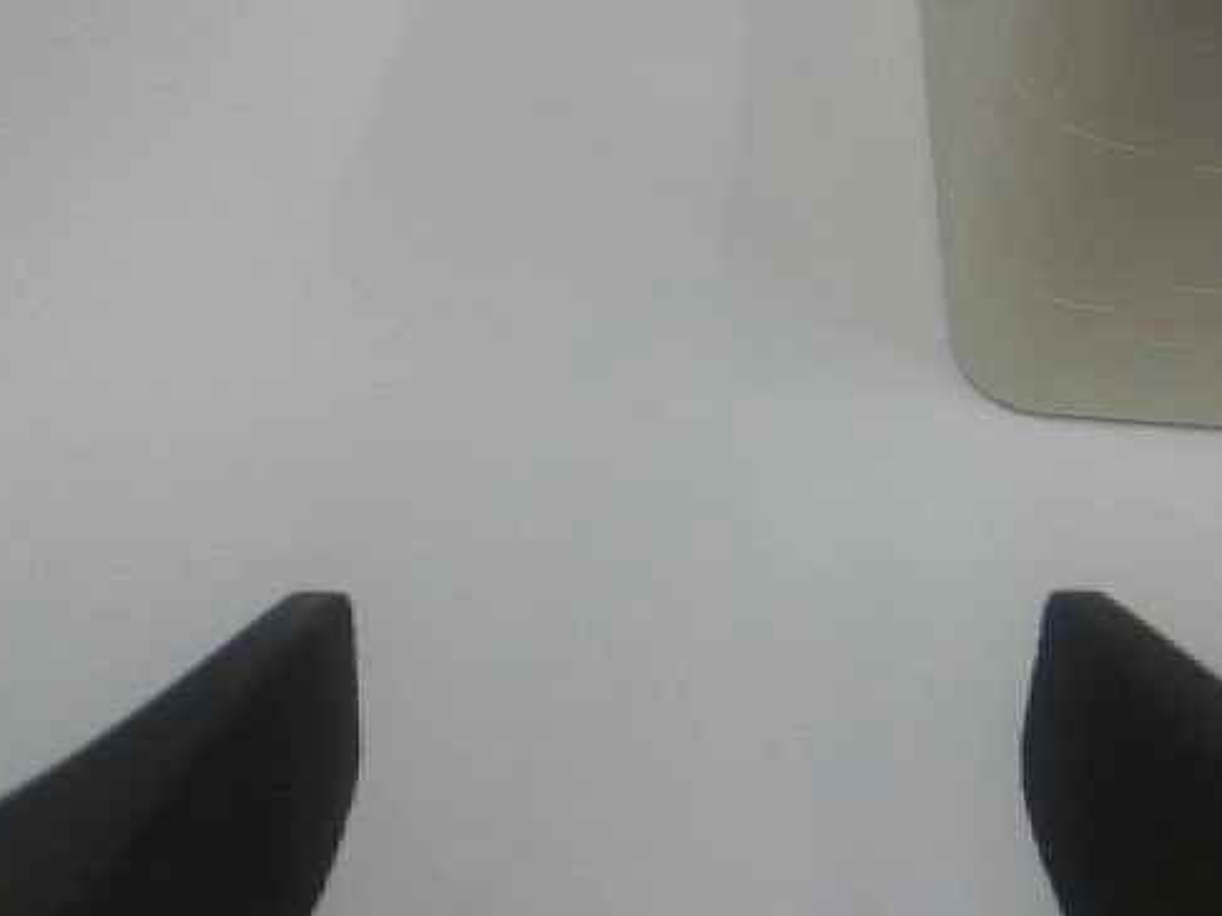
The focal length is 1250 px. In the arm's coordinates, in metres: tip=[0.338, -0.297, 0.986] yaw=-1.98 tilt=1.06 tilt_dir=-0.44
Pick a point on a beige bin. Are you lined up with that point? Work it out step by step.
Beige bin: at (1208, 11)
Where the gripper would land if it went straight down: below the image
Gap right in the image ≈ 0.124 m
Gap up in the image ≈ 0.193 m
Image right, in the arm's axes = (cos(yaw), sin(yaw)) = (cos(-1.98), sin(-1.98)) = (-0.398, -0.917)
Image up, in the arm's axes = (-sin(yaw), cos(yaw)) = (0.917, -0.398)
Move = gap right × image right + gap up × image up = 0.124 × (-0.398, -0.917) + 0.193 × (0.917, -0.398) = (0.128, -0.191) m
Target = tip + move = (0.338, -0.297) + (0.128, -0.191) = (0.466, -0.488) m
Length of the move = √(0.128² + (-0.191)²) = 0.230 m
Lined up (within 0.02 m)? 0.230 ≥ 0.02, so no
